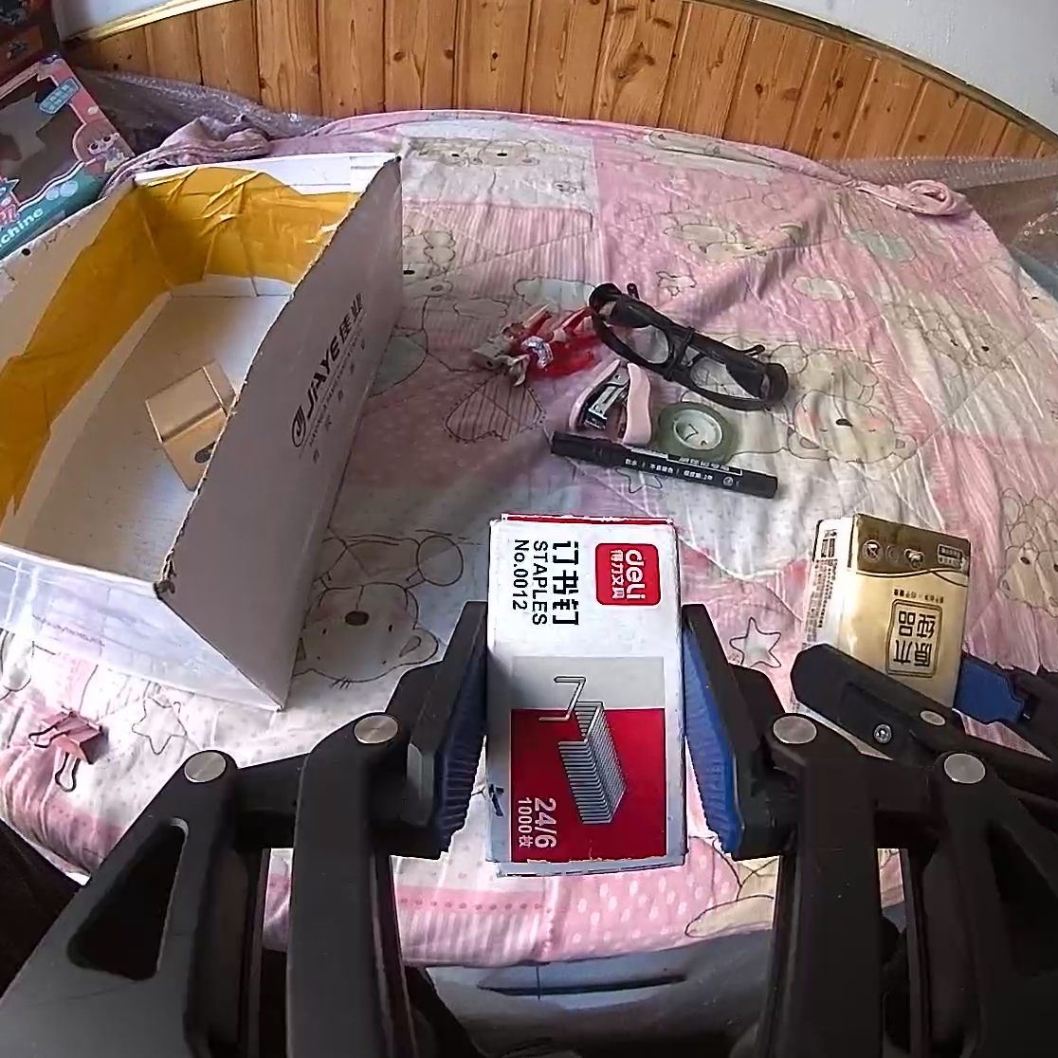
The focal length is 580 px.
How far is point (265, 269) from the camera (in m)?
0.378
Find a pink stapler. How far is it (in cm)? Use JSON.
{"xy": [611, 403], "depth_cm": 34.6}
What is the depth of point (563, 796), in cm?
9.3
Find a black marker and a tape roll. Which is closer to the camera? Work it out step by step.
Black marker: at (665, 466), depth ≈ 33.0 cm
Tape roll: at (692, 428), depth ≈ 36.7 cm
Comparison: 33.0 < 36.7
Closer to the camera: black marker
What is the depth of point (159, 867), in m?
0.046
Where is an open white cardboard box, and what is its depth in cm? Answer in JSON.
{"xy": [282, 432], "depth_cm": 21.8}
